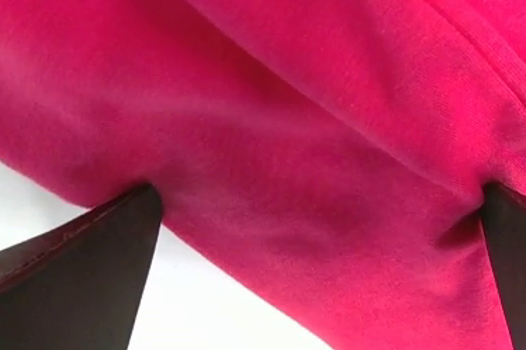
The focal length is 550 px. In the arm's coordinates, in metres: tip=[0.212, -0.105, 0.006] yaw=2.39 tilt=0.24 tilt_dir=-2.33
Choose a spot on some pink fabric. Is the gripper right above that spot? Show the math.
Pink fabric: at (318, 11)
Where the gripper would land: (317, 197)
Gap right in the image ≈ 0.001 m
Gap up in the image ≈ 0.050 m
Image right, in the arm's axes = (cos(yaw), sin(yaw)) = (cos(2.39), sin(2.39)) = (-0.731, 0.683)
Image up, in the arm's axes = (-sin(yaw), cos(yaw)) = (-0.683, -0.731)
Move = gap right * image right + gap up * image up = 0.001 * (-0.731, 0.683) + 0.050 * (-0.683, -0.731) = (-0.035, -0.036) m
Target = tip + move = (0.212, -0.105) + (-0.035, -0.036) = (0.177, -0.141) m
Length of the move = sqrt((-0.035)^2 + (-0.036)^2) = 0.050 m
Lined up (within 0.02 m)? 0.050 >= 0.02, so no
